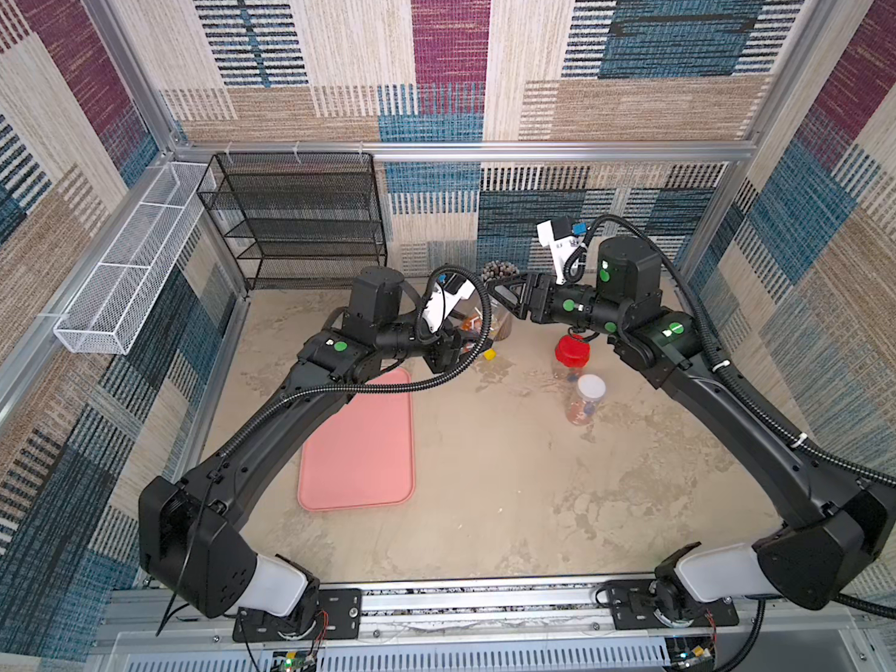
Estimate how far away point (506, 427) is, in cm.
96.1
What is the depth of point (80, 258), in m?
0.724
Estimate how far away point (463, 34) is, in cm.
80.4
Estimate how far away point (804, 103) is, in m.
0.845
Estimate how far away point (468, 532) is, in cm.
83.5
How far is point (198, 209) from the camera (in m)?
0.897
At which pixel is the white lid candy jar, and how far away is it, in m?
(582, 412), 0.938 m
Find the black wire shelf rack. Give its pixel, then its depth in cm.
(286, 218), 111.5 cm
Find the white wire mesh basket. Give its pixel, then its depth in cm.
(107, 318), 71.3 cm
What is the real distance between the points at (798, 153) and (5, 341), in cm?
130.1
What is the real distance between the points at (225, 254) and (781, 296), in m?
1.258
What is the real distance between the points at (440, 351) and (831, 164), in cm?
74.7
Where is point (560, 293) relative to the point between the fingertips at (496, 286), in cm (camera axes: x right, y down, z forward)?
7.6, 1.6, -7.9
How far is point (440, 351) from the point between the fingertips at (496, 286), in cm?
13.7
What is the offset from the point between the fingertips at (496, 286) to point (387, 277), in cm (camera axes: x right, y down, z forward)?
-15.0, -0.3, -10.1
